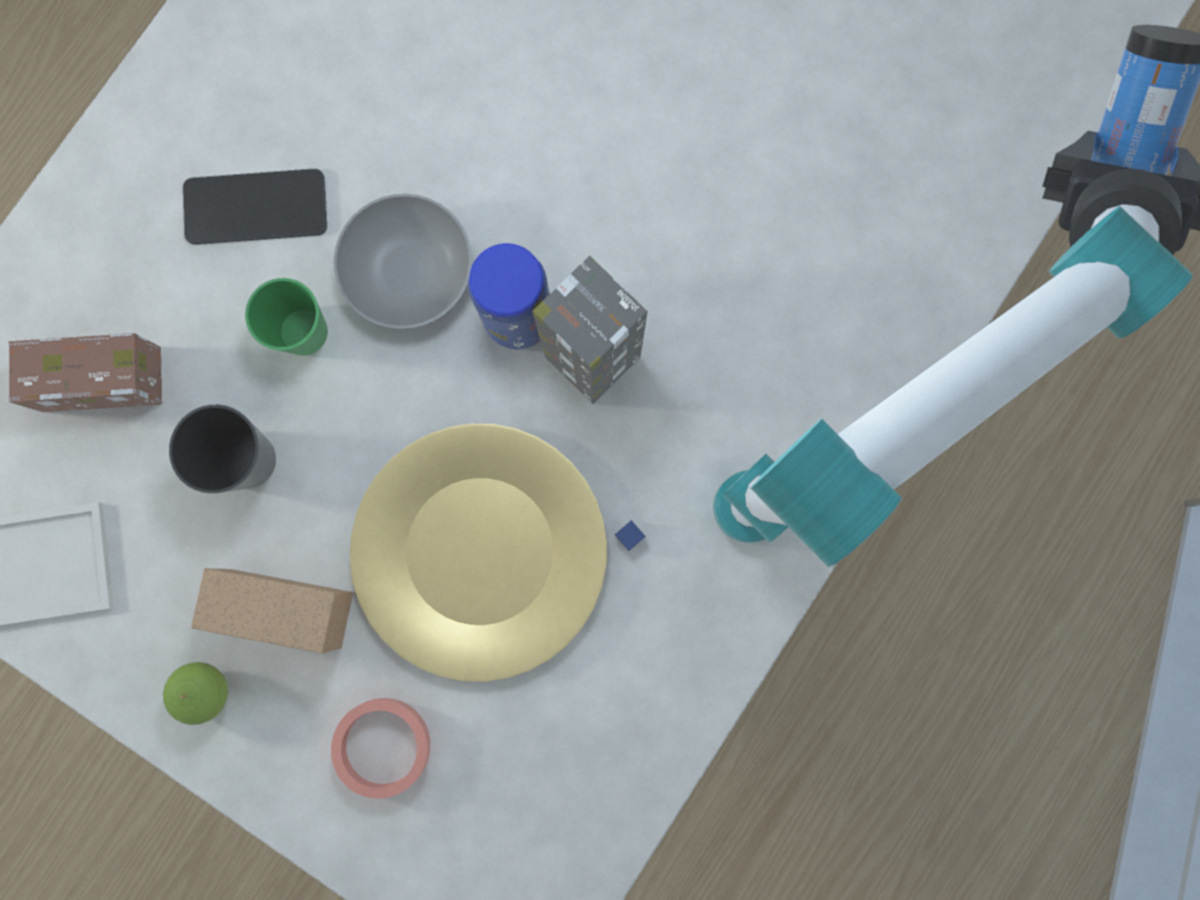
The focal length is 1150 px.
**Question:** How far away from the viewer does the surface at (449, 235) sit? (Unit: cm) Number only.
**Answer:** 121.2

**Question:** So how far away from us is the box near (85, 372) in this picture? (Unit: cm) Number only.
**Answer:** 114.4

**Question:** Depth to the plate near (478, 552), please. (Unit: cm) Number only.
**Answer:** 118.8

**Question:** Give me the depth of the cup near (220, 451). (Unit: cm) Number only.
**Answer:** 119.8

